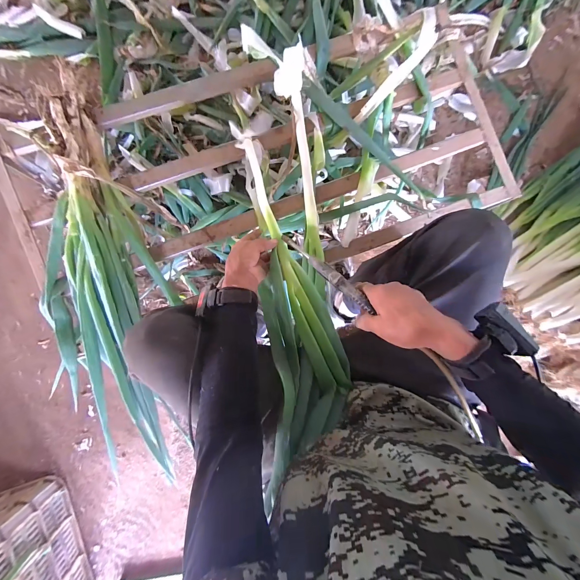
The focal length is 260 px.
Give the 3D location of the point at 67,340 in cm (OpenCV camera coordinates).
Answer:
(-52.3, 11.8, 60.3)

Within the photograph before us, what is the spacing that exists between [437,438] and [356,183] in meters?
0.56

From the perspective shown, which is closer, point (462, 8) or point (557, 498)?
point (557, 498)

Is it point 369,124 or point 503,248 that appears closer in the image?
point 503,248

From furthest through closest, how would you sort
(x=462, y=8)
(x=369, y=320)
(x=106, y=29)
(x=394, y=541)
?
(x=462, y=8) → (x=106, y=29) → (x=369, y=320) → (x=394, y=541)

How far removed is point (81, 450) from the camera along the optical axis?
0.85 meters

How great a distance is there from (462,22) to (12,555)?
2.15 meters

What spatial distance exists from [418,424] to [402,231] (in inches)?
17.50

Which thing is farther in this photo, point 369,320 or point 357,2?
point 357,2

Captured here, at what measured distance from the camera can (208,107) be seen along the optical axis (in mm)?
872

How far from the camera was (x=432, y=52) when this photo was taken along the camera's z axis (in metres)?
0.75

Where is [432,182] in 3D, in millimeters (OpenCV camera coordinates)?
(530, -401, 957)

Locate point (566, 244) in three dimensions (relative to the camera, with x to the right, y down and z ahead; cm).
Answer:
(91.9, -15.2, 85.3)

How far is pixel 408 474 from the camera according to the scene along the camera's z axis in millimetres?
263

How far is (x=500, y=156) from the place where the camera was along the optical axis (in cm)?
68.7

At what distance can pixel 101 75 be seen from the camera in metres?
0.86

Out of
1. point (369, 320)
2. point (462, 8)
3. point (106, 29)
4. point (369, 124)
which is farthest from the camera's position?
point (462, 8)

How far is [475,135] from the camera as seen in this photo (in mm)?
687

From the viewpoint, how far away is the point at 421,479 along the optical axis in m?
0.25

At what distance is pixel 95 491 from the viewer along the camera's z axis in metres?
0.86

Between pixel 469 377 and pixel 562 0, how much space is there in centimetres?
162.2

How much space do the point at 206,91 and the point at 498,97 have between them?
106.8cm

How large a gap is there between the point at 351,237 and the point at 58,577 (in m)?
1.27
